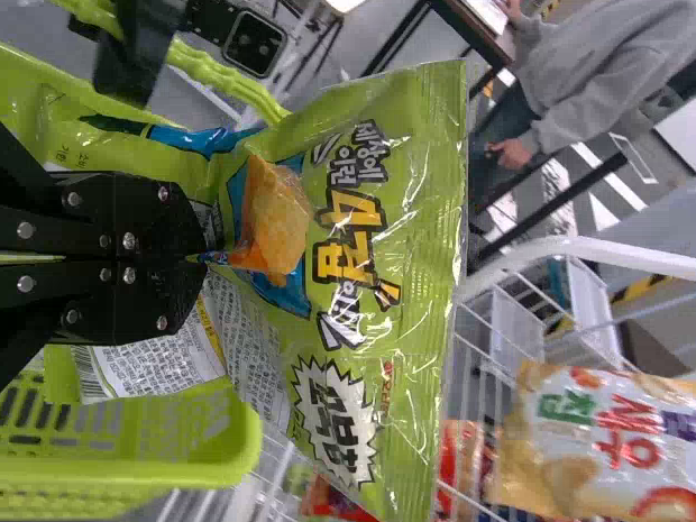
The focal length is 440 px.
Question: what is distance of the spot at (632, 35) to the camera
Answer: about 116.5 cm

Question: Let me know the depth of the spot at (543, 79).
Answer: about 133.3 cm

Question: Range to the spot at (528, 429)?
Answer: about 43.2 cm

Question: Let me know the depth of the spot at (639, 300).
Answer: about 186.7 cm

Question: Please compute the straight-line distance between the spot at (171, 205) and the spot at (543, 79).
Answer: about 146.6 cm

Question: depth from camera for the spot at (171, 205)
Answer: about 14.0 cm

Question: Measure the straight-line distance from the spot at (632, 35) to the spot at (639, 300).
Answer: about 115.5 cm

